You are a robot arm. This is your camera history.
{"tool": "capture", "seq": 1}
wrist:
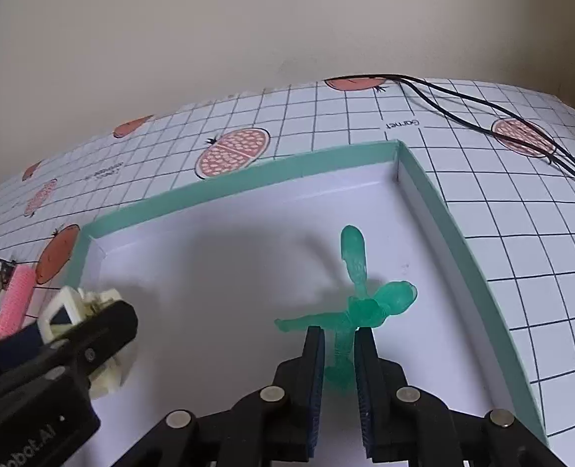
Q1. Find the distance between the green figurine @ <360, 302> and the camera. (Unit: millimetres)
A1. 118 millimeters

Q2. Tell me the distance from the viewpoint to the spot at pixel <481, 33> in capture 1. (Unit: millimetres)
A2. 257 millimeters

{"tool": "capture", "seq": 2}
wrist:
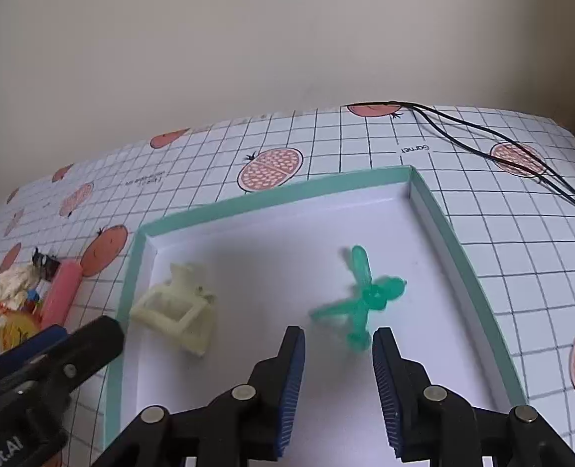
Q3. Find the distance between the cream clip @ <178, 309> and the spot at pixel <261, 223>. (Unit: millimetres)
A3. 98 millimeters

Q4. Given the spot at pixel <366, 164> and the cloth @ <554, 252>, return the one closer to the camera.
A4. The cloth @ <554, 252>

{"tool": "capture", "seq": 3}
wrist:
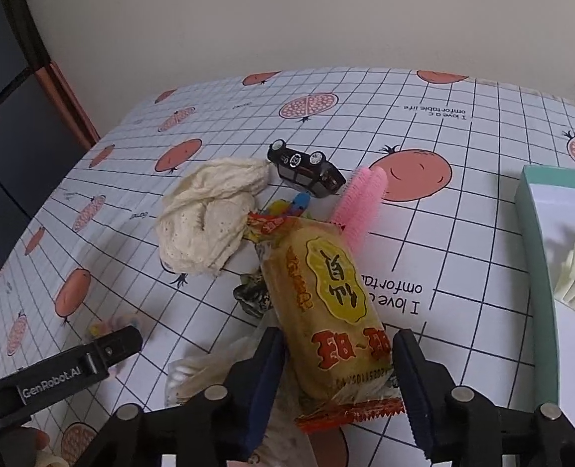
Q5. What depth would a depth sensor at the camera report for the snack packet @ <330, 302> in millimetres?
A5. 114 millimeters

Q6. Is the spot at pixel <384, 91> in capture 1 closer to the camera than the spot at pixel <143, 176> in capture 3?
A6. Yep

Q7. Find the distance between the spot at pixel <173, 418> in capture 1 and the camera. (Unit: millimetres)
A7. 65 millimeters

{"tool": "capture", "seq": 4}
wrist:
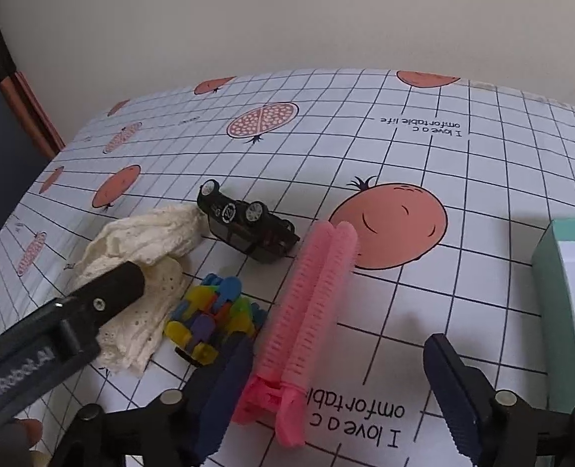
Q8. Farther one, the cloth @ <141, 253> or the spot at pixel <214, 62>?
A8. The spot at pixel <214, 62>

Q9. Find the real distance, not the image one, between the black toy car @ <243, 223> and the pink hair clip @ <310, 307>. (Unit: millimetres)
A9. 59 millimeters

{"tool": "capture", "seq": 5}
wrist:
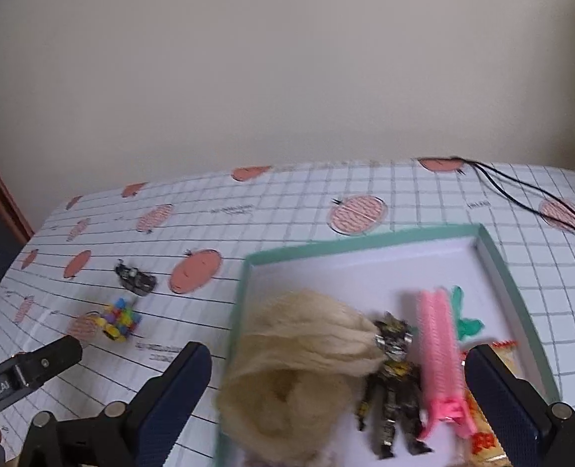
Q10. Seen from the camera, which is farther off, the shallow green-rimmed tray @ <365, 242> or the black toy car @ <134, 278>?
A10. The black toy car

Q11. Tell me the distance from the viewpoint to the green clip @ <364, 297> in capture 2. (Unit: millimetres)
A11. 182 millimeters

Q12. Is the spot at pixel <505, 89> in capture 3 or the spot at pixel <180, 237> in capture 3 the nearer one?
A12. The spot at pixel <180, 237> in capture 3

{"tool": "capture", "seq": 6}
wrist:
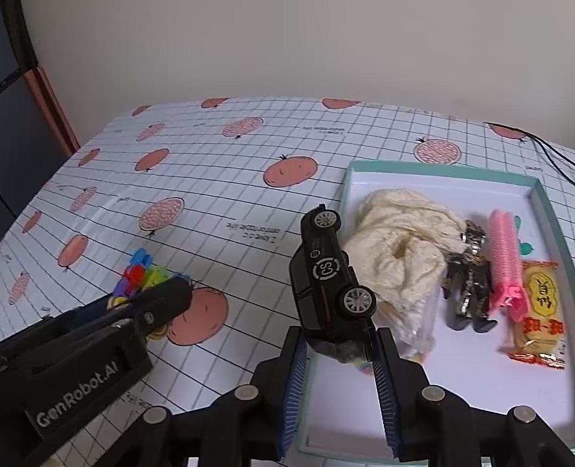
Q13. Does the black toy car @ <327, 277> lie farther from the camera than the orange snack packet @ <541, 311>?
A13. Nope

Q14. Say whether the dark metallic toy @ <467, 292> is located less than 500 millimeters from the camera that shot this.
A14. Yep

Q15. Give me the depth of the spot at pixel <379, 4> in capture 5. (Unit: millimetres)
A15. 311 millimeters

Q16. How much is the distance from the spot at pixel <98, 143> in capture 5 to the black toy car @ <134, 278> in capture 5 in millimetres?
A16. 489 millimeters

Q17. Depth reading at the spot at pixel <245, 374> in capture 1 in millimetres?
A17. 134 millimeters

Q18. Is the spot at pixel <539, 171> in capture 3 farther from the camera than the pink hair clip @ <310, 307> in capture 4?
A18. Yep

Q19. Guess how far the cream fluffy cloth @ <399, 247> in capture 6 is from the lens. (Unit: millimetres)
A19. 214 millimeters

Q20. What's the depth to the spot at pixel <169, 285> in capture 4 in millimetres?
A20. 158 millimeters

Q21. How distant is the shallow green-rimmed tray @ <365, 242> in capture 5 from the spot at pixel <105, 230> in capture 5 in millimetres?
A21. 475 millimeters

